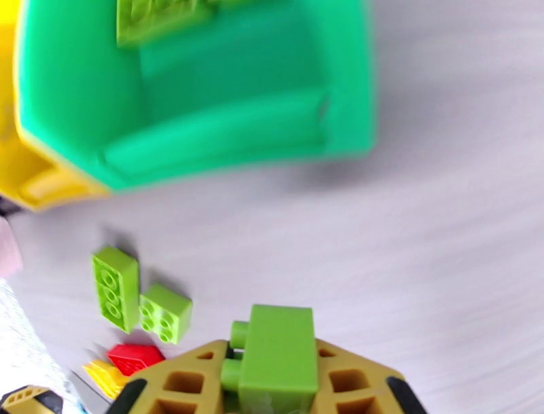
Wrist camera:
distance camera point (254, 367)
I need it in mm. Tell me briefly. Roughly 61 millimeters.
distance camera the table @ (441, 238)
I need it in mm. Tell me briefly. Roughly 121 millimeters.
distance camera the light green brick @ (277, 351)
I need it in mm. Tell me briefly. Roughly 66 millimeters.
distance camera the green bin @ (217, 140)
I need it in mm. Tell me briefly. Roughly 95 millimeters.
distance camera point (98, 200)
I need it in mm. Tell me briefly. Roughly 182 millimeters.
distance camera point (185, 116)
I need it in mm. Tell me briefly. Roughly 134 millimeters.
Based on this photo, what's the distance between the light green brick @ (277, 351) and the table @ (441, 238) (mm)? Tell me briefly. About 102 millimeters apart.
